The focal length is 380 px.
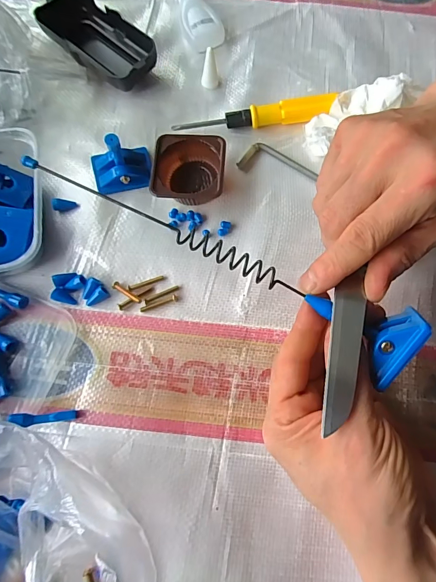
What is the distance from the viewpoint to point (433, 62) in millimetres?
317

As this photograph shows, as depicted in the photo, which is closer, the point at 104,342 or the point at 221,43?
the point at 104,342

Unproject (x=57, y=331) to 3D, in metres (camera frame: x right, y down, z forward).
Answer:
(-0.110, 0.027, 0.283)

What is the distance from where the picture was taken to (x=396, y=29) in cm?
33.3

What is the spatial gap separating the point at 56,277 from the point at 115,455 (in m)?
0.130

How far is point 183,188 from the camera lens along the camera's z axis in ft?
1.009

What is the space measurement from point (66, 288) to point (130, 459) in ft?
0.414

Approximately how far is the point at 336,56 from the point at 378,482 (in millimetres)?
347

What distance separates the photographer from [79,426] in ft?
0.870

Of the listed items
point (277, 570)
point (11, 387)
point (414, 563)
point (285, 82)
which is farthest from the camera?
point (285, 82)

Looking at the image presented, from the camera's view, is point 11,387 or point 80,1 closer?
point 11,387

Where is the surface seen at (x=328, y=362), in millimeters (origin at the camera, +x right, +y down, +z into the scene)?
(57, 36, 189)

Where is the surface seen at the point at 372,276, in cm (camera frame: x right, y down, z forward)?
(8.2, -0.8, 19.0)

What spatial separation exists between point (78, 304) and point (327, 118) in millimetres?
239

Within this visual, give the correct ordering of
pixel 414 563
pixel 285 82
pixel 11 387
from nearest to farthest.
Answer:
pixel 414 563 < pixel 11 387 < pixel 285 82

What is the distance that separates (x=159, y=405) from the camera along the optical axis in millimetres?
260

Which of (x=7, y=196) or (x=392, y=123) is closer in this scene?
(x=392, y=123)

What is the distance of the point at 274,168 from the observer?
11.89 inches

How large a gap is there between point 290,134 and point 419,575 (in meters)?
0.303

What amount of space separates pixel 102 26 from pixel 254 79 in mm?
149

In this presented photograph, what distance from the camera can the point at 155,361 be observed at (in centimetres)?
26.9

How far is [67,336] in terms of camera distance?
0.281 metres

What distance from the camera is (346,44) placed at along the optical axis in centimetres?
33.2
